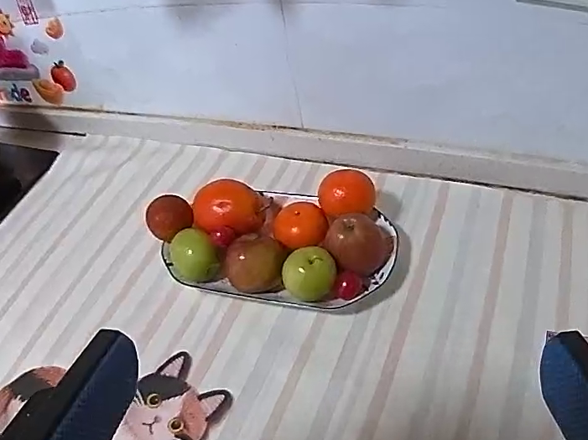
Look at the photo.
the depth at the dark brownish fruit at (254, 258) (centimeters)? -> Approximately 51.4 centimeters.
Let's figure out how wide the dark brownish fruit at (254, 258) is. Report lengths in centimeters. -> It's about 5.9 centimeters across.
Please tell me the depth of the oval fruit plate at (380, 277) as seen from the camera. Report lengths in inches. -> About 20.8 inches from the camera.
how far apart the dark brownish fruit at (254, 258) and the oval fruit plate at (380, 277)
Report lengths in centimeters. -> Somewhere around 13.0 centimeters.
